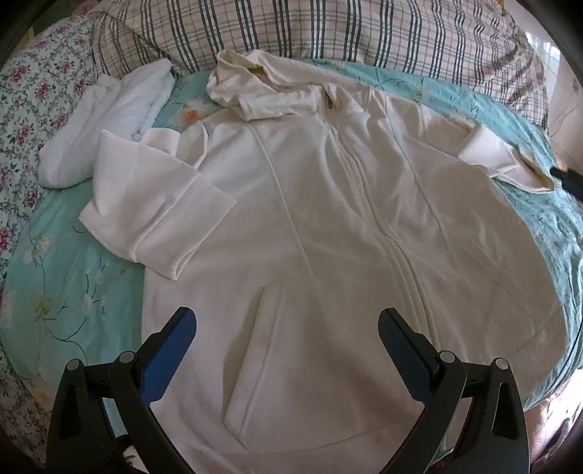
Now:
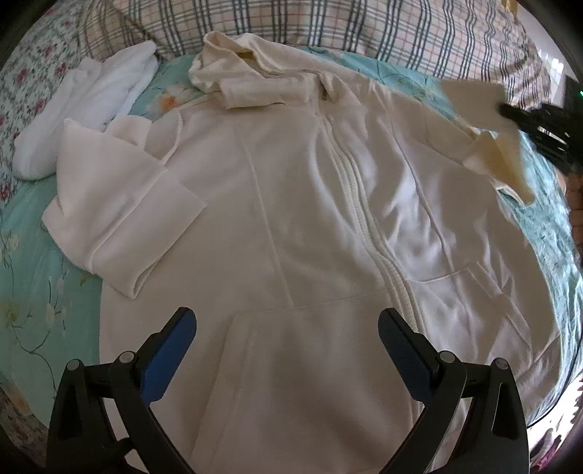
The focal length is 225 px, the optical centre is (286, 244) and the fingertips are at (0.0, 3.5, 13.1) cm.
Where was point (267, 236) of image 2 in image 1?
[289, 223]
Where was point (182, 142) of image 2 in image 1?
[210, 150]
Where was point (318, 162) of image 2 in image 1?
[328, 163]
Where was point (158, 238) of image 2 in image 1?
[196, 229]
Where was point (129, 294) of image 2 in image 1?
[171, 276]
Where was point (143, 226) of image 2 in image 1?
[182, 220]
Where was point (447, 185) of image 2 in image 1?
[443, 176]
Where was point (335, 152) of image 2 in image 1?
[342, 154]
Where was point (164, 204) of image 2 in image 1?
[200, 201]
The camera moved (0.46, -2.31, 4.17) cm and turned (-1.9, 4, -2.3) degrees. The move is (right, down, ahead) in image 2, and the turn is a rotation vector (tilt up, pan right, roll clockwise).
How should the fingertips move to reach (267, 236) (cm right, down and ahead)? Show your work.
Match in image 1: (289, 223)
Lens distortion: small
Without the rotation = (289, 223) rotated by (1.9, -4, 2.3) degrees = (274, 215)
Disparity in y = 215 - 236 = -21 px
Pixels from centre = 215 - 244 = -29 px
Depth = (focal length × move down - pixels from centre × move ahead) / disparity = (225 × (-2.31) - (-29) × 4.17) / (-21) = (-519.75 - (-120.93)) / (-21) = -398.82 / (-21) = 19.0 cm
Right of the camera = (x - centre x) × depth / focal length = (267 - 286) × 19.0 / 225 = -1.6 cm
Down from the camera = (y - centre y) × depth / focal length = (236 - 244) × 19.0 / 225 = -0.7 cm
Offset = (right, down, depth) - fingertips = (-1.6, -0.7, 19.0) - (0.0, 3.5, 13.1) = (-1.6, -4.2, 5.9) cm
Would closing now pinch that exact spot? no
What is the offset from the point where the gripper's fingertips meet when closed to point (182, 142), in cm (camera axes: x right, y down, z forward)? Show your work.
Match in image 1: (210, 150)
Lens distortion: too large to triangulate
Estimated depth ≈ 24.0 cm
Right of the camera ≈ -13.1 cm
Down from the camera ≈ -12.8 cm
Offset = (right, down, depth) - fingertips = (-13.1, -12.8, 24.0) - (0.0, 3.5, 13.1) = (-13.1, -16.3, 10.9) cm
Would closing now pinch that exact spot? no
